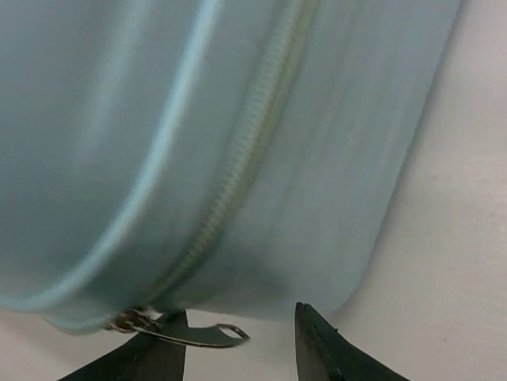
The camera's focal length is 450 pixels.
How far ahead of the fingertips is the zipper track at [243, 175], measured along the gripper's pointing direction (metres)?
0.013 m.

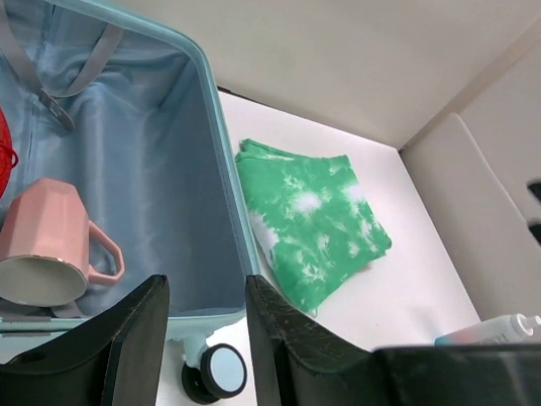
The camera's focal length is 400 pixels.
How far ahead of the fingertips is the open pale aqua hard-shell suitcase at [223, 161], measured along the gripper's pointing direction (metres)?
0.284 m.

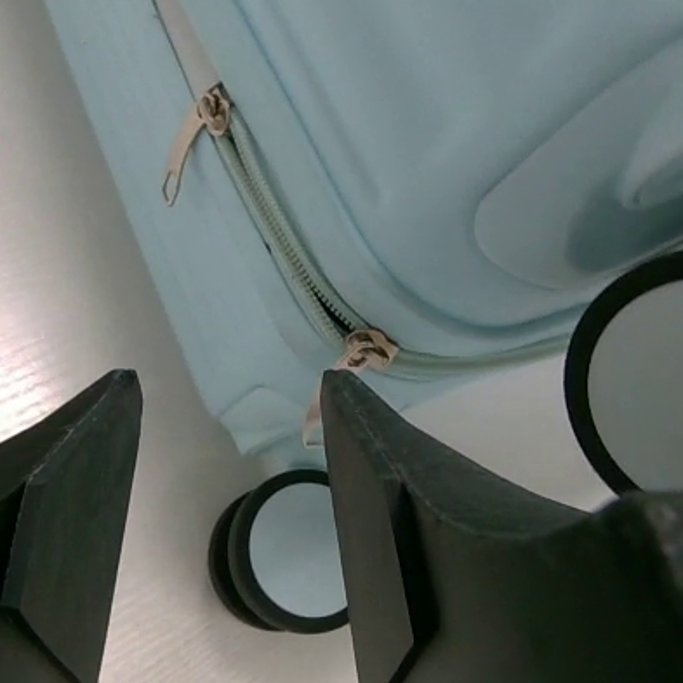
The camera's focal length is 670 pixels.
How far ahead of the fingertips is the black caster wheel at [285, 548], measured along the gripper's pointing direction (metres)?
0.007 m.

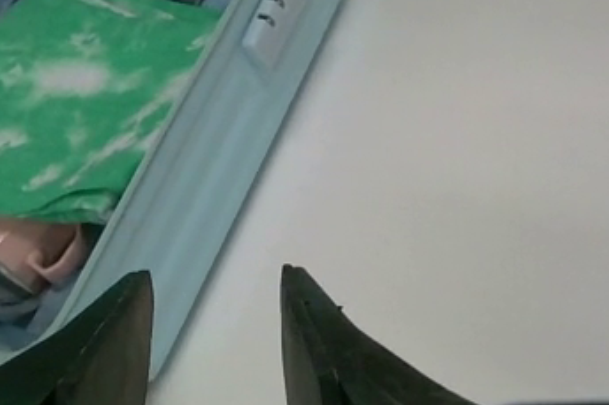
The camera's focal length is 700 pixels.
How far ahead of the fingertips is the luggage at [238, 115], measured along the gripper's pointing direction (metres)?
0.272 m.

